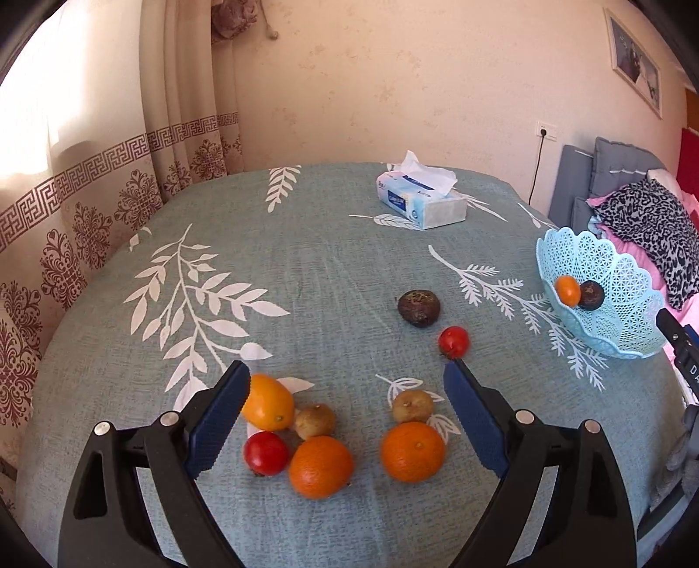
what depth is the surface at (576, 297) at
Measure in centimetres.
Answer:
Around 22.2 cm
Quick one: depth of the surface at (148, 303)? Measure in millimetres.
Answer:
Around 249 mm
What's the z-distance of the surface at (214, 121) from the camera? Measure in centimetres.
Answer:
Around 61.5 cm
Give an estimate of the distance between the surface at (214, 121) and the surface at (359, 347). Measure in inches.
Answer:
Around 30.7 in
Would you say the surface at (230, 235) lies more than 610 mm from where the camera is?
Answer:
No
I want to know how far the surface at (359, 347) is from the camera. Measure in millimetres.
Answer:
Around 222 mm
